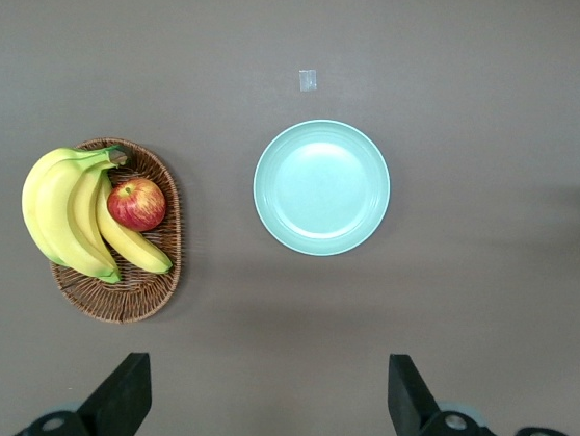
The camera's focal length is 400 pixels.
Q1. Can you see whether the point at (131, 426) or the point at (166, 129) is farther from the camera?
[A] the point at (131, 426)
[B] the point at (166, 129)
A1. [B]

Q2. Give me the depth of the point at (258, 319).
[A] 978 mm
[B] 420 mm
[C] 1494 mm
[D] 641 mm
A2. [D]

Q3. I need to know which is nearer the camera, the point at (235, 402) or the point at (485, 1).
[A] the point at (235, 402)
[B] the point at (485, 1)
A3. [B]

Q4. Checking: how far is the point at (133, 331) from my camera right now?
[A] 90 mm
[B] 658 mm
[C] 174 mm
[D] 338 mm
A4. [B]

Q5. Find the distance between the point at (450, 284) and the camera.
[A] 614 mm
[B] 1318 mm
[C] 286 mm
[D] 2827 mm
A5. [A]

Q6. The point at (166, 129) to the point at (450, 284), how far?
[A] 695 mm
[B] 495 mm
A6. [B]

